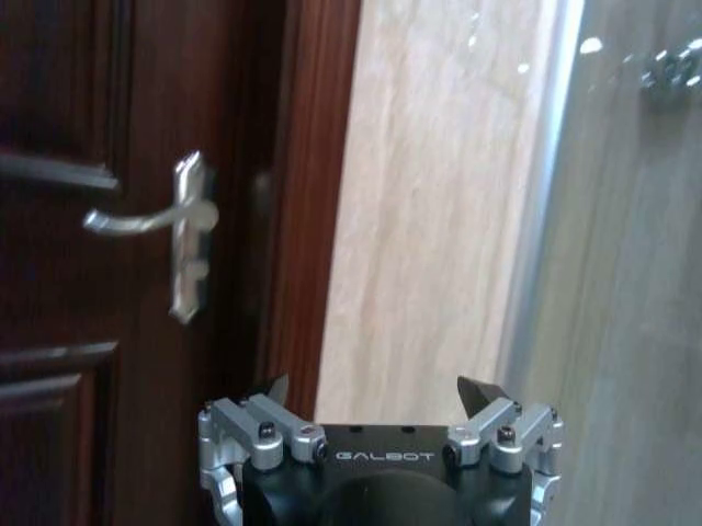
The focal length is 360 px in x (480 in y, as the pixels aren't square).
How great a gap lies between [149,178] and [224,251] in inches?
3.76

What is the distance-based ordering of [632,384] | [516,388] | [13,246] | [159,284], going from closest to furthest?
1. [13,246]
2. [159,284]
3. [632,384]
4. [516,388]

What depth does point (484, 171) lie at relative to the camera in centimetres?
60.6

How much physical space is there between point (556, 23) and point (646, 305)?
0.429 m

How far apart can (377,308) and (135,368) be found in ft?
0.957

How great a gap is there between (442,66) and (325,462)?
479mm

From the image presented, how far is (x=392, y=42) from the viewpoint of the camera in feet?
1.428

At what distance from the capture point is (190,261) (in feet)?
1.291

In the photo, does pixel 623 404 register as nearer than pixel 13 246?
No

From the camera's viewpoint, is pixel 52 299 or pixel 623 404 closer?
pixel 52 299

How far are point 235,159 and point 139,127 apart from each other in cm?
9.7

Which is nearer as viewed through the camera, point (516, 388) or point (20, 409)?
point (20, 409)

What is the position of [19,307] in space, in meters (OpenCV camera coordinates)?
(-0.313, 0.031, 0.324)

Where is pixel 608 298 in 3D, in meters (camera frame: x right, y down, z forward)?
(0.445, 0.047, 0.636)

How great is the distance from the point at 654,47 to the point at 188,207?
75.4cm

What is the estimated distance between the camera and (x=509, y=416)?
0.136 metres

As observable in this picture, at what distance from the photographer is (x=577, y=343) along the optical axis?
2.184ft

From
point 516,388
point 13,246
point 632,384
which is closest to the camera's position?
point 13,246

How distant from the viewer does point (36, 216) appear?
322mm

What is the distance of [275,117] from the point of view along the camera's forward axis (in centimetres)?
36.8

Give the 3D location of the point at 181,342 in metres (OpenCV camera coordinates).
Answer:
(-0.205, 0.068, 0.409)

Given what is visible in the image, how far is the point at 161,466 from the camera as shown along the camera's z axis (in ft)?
1.373

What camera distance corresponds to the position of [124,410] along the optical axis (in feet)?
1.269
